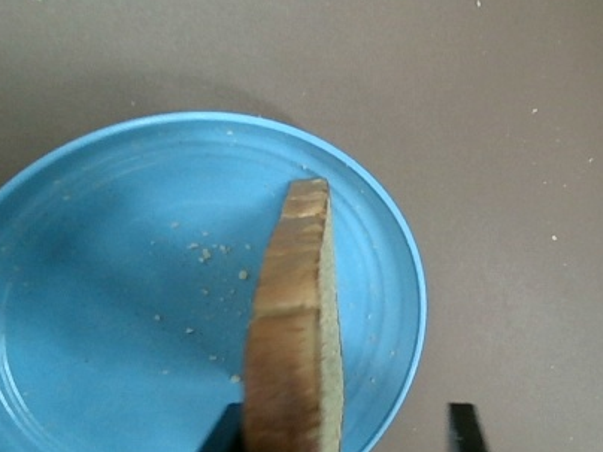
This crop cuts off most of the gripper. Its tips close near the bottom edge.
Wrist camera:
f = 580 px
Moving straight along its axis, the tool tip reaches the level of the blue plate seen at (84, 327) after 2.8 inches.
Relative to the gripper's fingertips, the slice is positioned 0.5 inches to the left, 1.2 inches up and 1.0 inches back.
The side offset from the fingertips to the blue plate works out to 4.5 inches to the left.
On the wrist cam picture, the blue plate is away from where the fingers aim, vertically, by 0.4 inches up.
